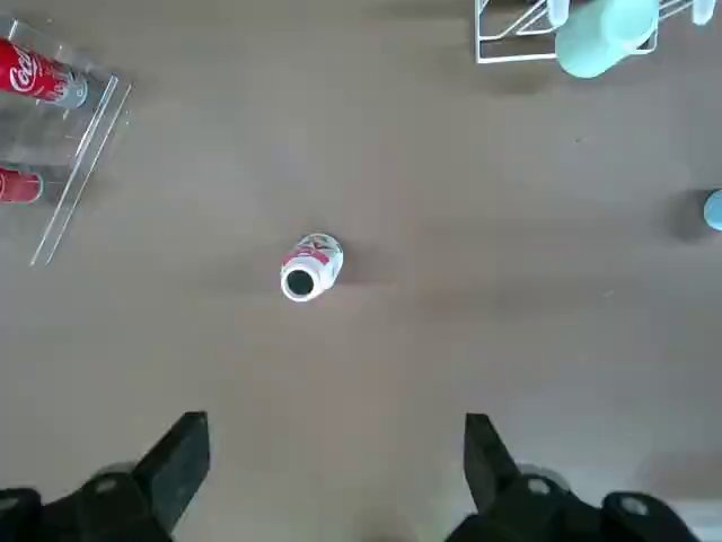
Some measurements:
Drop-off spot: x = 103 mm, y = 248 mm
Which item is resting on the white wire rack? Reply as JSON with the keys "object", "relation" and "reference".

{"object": "pale green cup-like item", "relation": "on", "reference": "white wire rack"}

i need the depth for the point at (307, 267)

roughly 43.7 centimeters

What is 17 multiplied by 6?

17 multiplied by 6 is 102.

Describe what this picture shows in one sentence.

Two black gripper fingers point toward a small white bottle with an open top on a plain greyish surface, with red cans in a clear container at the upper left and a pale green cup-like item on a white wire rack at the upper right.

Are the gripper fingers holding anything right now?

No, they are empty.

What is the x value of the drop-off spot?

The x value of the drop-off spot is 103 mm.

